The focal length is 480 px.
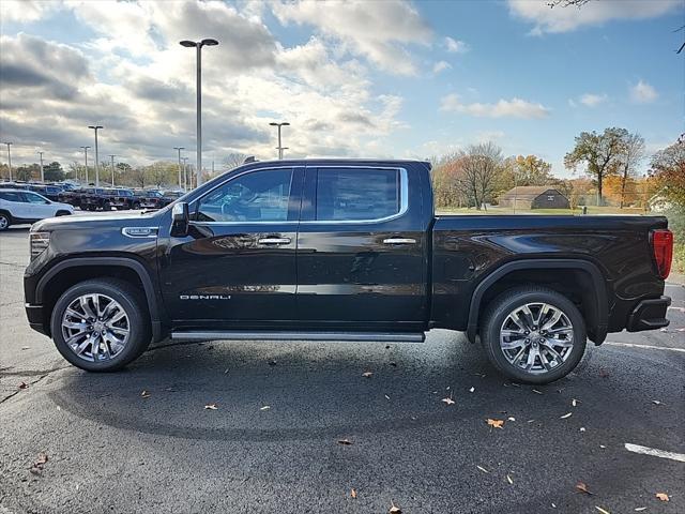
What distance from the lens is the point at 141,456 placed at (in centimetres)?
301

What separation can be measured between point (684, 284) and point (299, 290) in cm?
903

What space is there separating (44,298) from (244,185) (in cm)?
210

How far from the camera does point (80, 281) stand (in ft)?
14.7

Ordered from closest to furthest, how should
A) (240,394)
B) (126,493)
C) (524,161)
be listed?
1. (126,493)
2. (240,394)
3. (524,161)

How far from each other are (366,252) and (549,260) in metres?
1.53

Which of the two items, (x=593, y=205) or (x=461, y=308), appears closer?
(x=461, y=308)

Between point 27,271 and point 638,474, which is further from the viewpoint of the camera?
point 27,271

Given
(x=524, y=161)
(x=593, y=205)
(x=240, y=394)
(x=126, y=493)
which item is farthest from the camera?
(x=524, y=161)

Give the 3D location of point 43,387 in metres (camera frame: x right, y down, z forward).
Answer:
(-2.53, 1.10, 4.07)

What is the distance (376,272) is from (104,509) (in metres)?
2.52

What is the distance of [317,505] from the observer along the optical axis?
2.56 m

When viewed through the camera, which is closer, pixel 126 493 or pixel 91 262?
pixel 126 493

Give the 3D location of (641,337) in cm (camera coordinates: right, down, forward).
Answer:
(351, 95, 564)

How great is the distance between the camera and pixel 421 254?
4.10 meters

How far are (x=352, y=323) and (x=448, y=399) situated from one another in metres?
1.03

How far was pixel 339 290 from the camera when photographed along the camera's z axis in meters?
4.16

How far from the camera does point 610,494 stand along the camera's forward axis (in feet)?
8.81

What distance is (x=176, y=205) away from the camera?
4.16 meters

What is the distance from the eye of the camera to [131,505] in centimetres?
255

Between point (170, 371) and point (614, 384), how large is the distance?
13.2ft

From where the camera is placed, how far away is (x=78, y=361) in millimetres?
4344

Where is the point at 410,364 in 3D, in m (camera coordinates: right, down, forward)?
(0.66, 1.05, 4.69)
